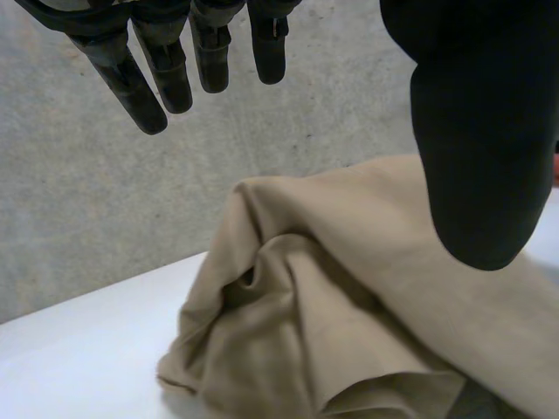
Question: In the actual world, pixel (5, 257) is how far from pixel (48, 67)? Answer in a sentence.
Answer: It's about 0.336 m.

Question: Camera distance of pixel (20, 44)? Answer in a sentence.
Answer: It's 0.544 m away.

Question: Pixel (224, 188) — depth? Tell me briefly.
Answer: About 0.698 m.

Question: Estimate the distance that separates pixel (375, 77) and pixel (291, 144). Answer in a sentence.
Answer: It comes to 0.242 m.

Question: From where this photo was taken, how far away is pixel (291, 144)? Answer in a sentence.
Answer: It's 0.725 m away.

